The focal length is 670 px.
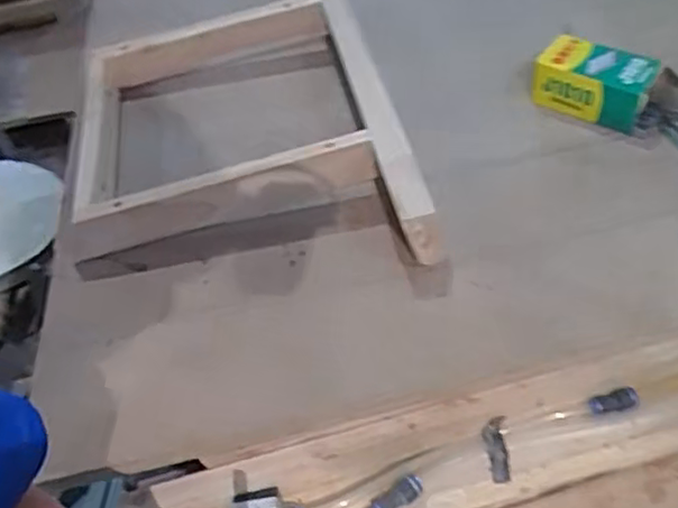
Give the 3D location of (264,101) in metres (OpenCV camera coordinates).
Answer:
(-0.083, -0.174, 0.779)

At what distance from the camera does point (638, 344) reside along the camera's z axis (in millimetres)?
513

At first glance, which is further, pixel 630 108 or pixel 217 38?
pixel 217 38

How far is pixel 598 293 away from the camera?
524mm

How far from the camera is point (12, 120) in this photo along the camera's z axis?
2.37 m

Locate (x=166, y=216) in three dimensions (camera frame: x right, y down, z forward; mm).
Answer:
(-152, -33, 622)

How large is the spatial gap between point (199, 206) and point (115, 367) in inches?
6.02

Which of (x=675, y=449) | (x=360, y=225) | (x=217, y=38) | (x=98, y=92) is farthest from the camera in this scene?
(x=217, y=38)

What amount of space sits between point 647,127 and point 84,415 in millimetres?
569

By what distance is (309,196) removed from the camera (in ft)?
2.00

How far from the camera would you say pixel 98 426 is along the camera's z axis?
516mm

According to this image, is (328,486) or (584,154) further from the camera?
(584,154)

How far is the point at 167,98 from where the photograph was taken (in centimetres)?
76.8

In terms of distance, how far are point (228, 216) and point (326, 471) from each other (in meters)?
0.24

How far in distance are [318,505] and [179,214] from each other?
0.28 metres

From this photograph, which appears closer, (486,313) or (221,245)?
(486,313)

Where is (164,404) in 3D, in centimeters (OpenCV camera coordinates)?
(-13.1, 11.4, 52.7)

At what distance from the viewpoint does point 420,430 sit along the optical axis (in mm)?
519

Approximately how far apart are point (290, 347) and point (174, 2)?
729 mm

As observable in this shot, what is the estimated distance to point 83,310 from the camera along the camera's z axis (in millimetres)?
592

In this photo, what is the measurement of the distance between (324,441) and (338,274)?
145 mm

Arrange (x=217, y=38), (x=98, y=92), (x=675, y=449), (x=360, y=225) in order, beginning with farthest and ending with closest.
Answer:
(x=217, y=38) > (x=98, y=92) > (x=360, y=225) > (x=675, y=449)

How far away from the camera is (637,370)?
52.3 centimetres
